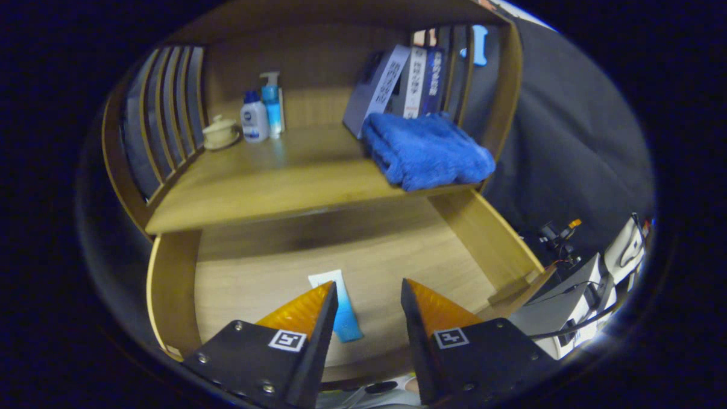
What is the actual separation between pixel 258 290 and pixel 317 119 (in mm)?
458

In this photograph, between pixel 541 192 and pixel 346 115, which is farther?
pixel 541 192

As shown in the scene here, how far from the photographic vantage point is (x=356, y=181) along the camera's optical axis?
0.837ft

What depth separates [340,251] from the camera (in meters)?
0.31

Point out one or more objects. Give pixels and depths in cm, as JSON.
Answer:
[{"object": "wooden drawer", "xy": [487, 238], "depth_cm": 27.0}, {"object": "folded blue towel", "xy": [424, 151], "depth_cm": 22.0}, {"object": "blue pump bottle", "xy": [272, 105], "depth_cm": 34.1}, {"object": "small lidded cup", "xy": [220, 131], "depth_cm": 31.2}]

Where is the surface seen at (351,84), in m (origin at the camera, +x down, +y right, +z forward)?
(-0.348, -0.035, 0.411)

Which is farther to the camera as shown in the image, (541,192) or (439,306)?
(541,192)

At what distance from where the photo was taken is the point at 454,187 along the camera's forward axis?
10.31 inches

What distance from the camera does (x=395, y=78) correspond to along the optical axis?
0.952 ft

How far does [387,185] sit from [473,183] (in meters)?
0.14

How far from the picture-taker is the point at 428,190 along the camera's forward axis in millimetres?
250

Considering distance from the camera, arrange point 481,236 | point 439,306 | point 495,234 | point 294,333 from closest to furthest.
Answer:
1. point 294,333
2. point 439,306
3. point 495,234
4. point 481,236

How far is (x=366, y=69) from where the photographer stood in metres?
0.35

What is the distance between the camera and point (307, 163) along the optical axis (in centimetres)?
29.3

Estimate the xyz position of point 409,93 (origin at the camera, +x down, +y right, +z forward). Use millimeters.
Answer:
(-247, 85, 320)

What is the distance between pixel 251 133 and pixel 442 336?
1.522ft

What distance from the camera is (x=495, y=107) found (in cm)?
20.7

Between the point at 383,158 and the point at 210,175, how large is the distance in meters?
0.29
